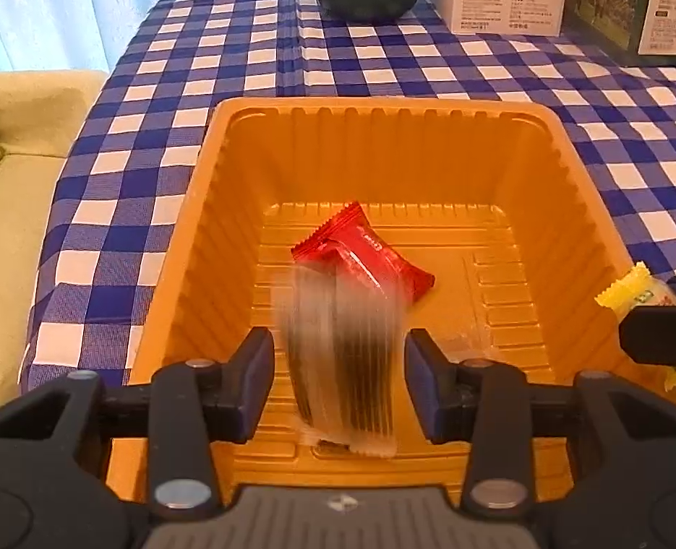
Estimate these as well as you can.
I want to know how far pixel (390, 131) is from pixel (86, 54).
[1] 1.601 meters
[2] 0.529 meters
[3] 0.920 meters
3
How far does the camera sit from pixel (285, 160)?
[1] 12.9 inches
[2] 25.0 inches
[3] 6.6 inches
1
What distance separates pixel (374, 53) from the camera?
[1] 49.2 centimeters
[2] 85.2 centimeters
1
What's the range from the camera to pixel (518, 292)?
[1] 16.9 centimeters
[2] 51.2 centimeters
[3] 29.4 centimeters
3
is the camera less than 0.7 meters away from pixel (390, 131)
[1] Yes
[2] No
1
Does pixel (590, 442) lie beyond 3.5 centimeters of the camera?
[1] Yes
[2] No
1
